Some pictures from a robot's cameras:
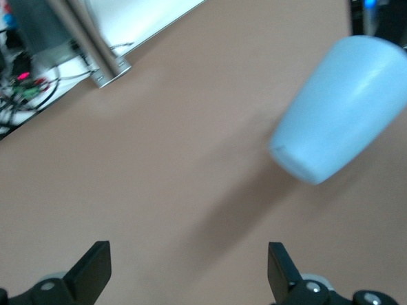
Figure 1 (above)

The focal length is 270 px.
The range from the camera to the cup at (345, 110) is 0.190 m.
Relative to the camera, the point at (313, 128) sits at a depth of 0.197 m.
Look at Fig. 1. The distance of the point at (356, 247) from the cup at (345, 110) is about 0.460 m.
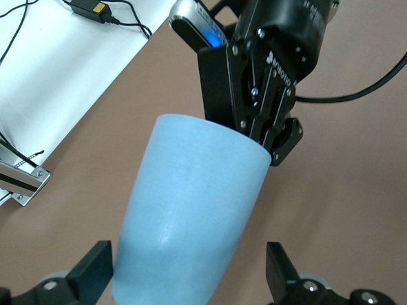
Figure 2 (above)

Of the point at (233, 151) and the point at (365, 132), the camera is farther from the point at (365, 132).
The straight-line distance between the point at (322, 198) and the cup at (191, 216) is 0.433 m.
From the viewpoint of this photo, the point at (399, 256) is 0.453 m away.
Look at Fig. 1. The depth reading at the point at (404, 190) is 0.556 m.
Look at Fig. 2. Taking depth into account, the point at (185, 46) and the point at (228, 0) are 0.423 m apart.
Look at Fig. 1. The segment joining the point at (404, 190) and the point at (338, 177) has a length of 0.144 m.
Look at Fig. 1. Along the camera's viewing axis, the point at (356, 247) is 0.533 m out.
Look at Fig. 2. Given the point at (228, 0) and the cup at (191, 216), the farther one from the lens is the point at (228, 0).
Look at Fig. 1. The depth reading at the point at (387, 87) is 0.184 m.
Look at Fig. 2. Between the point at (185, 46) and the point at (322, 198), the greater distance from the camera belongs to the point at (185, 46).
